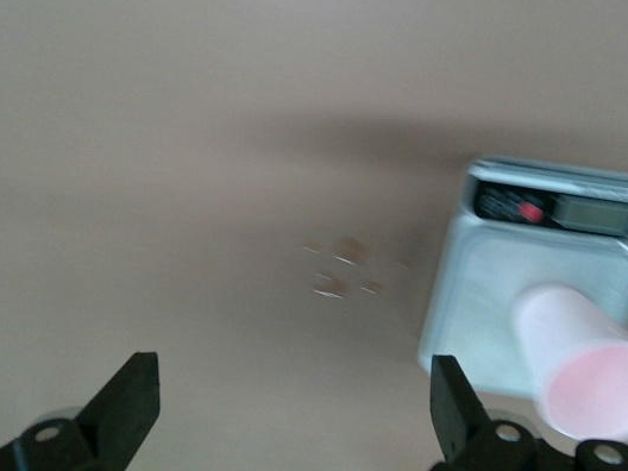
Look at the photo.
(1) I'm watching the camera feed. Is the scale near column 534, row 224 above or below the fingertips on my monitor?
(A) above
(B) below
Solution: (A)
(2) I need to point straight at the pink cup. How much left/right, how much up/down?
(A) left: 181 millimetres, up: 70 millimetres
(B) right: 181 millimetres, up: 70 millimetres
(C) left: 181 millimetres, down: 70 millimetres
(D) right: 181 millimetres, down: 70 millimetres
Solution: (D)
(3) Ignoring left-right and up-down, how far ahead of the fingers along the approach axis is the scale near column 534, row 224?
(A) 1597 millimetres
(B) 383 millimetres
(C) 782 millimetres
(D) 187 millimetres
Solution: (D)
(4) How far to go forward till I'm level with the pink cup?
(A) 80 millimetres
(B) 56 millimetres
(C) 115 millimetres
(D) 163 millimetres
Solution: (C)
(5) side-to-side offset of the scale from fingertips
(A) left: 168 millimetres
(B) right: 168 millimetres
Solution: (B)
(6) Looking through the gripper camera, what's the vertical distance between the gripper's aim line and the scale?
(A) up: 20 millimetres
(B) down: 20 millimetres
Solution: (A)
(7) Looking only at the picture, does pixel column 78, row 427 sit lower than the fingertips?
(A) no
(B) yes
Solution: (B)
